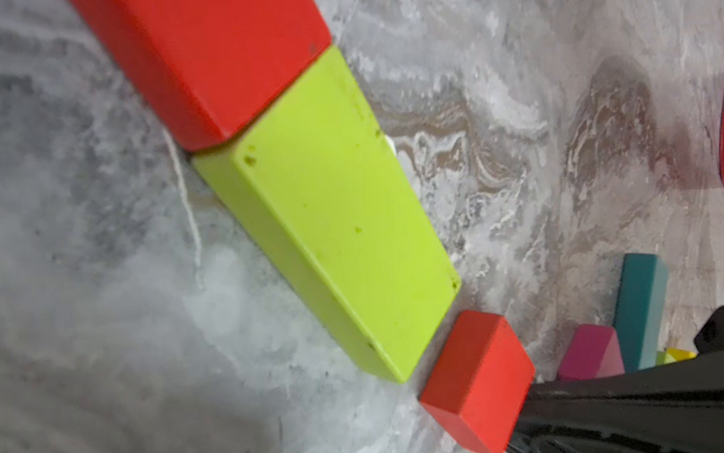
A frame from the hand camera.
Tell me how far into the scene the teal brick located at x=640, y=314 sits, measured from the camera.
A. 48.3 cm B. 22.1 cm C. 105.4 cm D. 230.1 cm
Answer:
B. 22.1 cm
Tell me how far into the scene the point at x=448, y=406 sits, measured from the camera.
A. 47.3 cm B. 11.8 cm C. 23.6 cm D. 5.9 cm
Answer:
B. 11.8 cm
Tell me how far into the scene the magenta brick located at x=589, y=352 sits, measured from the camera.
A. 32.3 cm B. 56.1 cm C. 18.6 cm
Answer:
C. 18.6 cm
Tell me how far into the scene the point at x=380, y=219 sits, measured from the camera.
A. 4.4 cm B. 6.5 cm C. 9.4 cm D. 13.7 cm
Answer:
C. 9.4 cm
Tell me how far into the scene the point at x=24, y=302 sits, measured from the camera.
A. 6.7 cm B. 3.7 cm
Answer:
A. 6.7 cm
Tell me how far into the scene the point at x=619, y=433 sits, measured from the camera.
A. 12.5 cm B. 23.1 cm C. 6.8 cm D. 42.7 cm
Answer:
A. 12.5 cm
